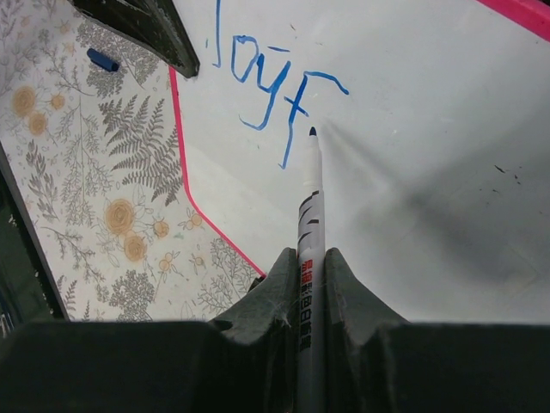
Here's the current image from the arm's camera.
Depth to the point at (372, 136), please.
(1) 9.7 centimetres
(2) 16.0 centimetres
2
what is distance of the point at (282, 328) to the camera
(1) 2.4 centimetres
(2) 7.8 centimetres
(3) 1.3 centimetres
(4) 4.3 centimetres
2
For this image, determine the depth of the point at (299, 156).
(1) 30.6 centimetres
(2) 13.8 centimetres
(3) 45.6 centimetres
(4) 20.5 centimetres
4
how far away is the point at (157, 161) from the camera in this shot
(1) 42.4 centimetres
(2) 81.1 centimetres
1
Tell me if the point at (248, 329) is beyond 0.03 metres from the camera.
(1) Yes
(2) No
1
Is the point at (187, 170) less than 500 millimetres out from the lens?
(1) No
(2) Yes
2
